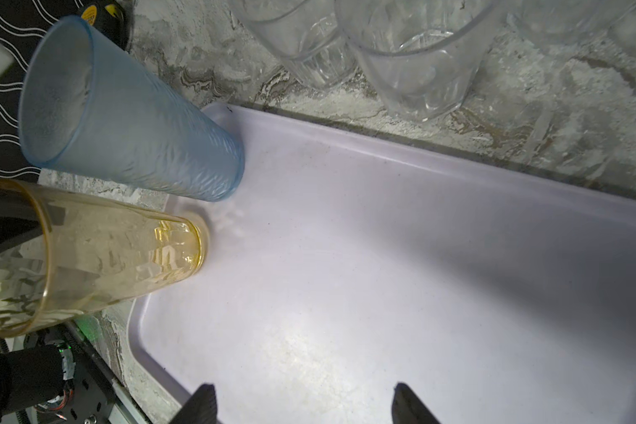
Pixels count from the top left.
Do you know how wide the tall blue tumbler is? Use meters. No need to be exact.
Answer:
0.08 meters
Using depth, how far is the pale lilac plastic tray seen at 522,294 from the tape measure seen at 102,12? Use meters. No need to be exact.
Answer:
0.52 meters
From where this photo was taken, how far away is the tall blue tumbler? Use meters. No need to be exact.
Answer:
0.16 meters
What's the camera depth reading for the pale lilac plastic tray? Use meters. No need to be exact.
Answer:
0.17 meters
